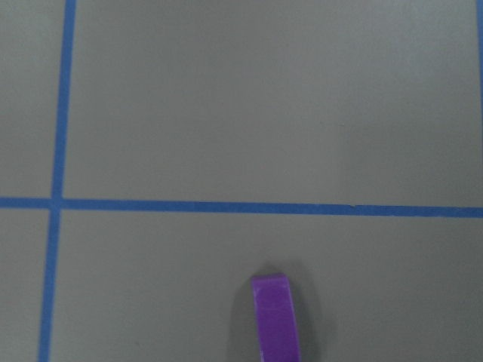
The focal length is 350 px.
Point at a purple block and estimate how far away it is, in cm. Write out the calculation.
Pixel: (272, 297)
Edges: (257, 321), (294, 317)
Size in pixels = sqrt((294 - 257)^2 + (321 - 317)^2) = 37 px
Real size: about 3.1 cm
Depth = focal length * real size / size in pixels = 350 * 3.1 / 37 = 29.3 cm
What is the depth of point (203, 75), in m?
0.332
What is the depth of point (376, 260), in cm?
32.6
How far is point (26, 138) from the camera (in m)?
0.317
